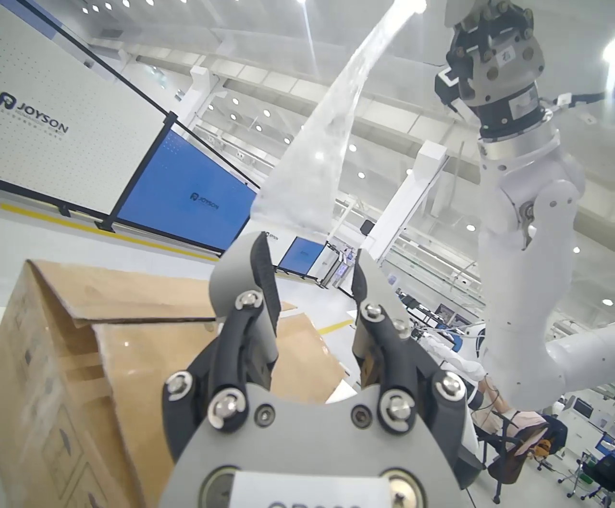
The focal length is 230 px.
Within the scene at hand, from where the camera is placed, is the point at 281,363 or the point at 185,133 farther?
the point at 185,133

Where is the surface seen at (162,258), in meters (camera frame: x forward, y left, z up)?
(2.142, 1.446, -0.043)

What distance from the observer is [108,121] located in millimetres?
1573

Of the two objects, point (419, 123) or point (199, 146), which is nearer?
point (199, 146)

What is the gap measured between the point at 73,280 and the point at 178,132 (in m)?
2.331

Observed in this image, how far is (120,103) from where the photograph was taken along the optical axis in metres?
1.569

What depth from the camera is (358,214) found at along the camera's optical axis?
6300 mm

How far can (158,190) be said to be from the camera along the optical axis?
210.2 cm

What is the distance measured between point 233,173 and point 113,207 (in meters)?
1.188

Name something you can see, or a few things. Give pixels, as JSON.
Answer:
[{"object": "clear strip", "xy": [326, 143]}]

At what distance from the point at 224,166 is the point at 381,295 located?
2.752 metres

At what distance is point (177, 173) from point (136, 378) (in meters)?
2.493

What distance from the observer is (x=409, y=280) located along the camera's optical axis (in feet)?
20.971

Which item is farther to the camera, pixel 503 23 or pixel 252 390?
pixel 503 23

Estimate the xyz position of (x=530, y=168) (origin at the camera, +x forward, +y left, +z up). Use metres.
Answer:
(0.231, -0.232, 0.092)

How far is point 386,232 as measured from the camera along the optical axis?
518.1cm

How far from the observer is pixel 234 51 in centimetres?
501.9

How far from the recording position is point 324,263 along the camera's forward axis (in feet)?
17.923
